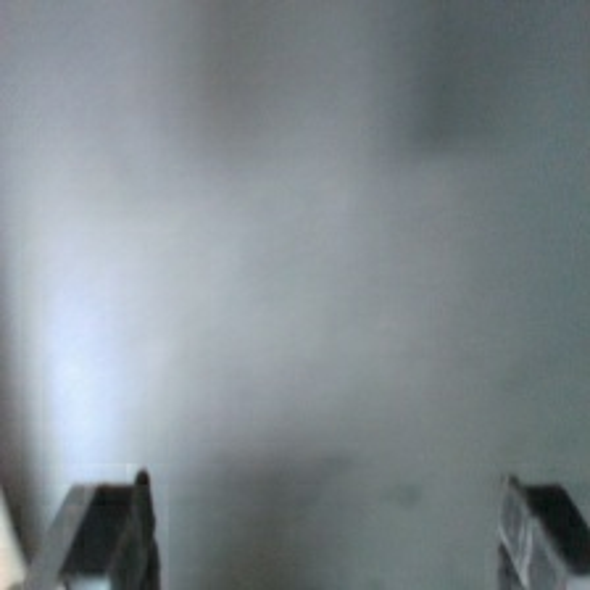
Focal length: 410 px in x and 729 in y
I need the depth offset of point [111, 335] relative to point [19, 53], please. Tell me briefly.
The range offset of point [111, 335] beyond point [19, 53] is 1.0 inches.
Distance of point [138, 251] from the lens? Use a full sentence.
The distance between the camera and point [138, 251] comes out to 4.0 inches.
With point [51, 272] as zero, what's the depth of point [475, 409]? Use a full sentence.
The depth of point [475, 409] minus the depth of point [51, 272] comes out to 1.2 inches.
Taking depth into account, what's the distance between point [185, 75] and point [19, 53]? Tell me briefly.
Going straight from point [185, 75] to point [19, 53] covers 1.3 inches.
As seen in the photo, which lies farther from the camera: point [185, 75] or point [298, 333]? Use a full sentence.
Of point [185, 75] and point [298, 333], the more distant from the viewpoint is point [298, 333].
